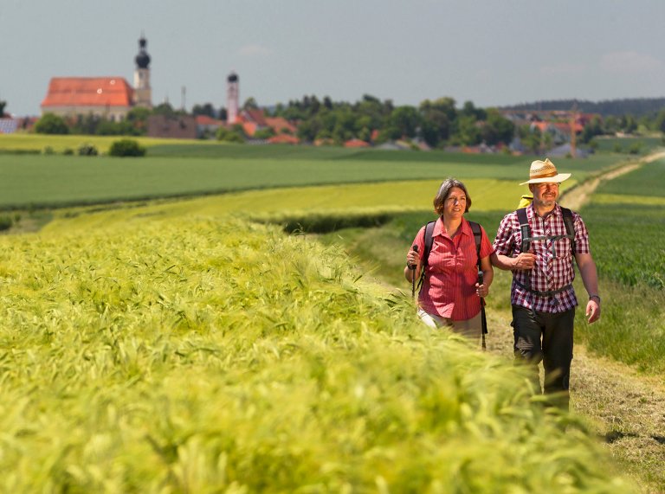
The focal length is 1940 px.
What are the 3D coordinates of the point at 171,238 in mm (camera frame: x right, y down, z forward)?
(-1990, -107, 23984)

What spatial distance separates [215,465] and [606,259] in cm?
3321

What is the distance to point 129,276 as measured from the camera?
1518cm

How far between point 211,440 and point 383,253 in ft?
169

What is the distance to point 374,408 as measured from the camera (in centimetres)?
695

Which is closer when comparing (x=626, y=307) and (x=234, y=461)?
(x=234, y=461)

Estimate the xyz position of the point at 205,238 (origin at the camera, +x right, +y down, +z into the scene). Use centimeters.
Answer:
(-150, -10, 2292)

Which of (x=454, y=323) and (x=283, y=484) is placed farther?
(x=454, y=323)

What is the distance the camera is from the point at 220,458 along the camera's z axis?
6.34 metres

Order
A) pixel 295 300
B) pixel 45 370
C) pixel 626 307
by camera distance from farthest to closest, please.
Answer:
pixel 626 307, pixel 295 300, pixel 45 370

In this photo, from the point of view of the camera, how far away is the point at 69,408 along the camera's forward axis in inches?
301

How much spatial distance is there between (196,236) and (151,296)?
10.9 metres

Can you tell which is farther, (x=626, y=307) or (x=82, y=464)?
(x=626, y=307)

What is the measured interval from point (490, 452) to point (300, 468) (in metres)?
0.65

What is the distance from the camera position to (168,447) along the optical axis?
6.70m

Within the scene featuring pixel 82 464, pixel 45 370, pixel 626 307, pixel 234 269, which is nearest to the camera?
pixel 82 464

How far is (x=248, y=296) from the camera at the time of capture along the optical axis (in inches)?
496

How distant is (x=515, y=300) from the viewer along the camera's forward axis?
17375 millimetres

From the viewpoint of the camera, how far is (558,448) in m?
6.84

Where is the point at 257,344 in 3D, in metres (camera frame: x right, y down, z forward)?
(-0.37, 0.48, 9.50)

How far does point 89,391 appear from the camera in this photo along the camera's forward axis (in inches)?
316

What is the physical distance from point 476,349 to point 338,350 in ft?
4.31

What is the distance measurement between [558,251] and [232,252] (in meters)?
3.18
